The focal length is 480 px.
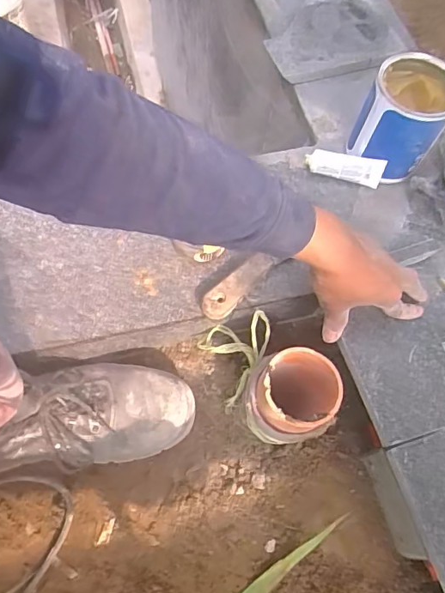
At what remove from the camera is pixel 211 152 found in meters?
0.340

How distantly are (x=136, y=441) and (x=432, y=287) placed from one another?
397mm

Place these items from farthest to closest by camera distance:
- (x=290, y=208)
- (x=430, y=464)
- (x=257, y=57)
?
(x=257, y=57), (x=430, y=464), (x=290, y=208)

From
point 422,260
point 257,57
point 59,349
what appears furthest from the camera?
point 257,57

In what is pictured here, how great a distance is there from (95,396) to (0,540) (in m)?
0.188

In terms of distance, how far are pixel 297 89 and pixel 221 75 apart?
0.355 metres

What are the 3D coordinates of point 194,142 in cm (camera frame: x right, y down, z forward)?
(-2.0, -10.8, 33.5)

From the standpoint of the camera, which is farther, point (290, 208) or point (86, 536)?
point (86, 536)

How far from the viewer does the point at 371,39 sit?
761 millimetres

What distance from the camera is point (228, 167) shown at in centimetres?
34.8

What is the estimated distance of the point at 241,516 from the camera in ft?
1.793

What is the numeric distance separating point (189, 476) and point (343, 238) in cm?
32.9

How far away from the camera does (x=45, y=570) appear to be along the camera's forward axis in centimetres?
50.9

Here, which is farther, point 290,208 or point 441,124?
point 441,124

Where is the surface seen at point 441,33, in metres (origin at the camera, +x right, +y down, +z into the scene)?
(0.468, -0.563, 1.027)

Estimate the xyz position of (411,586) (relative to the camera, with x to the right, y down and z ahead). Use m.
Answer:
(0.214, 0.330, 0.551)

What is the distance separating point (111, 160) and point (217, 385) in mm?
368

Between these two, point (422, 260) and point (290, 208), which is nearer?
point (290, 208)

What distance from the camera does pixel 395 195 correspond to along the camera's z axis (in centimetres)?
65.0

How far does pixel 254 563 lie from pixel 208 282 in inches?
12.52

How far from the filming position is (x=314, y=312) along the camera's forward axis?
65.8cm

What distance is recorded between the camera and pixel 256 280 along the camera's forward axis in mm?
565

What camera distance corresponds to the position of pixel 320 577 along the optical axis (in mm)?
536
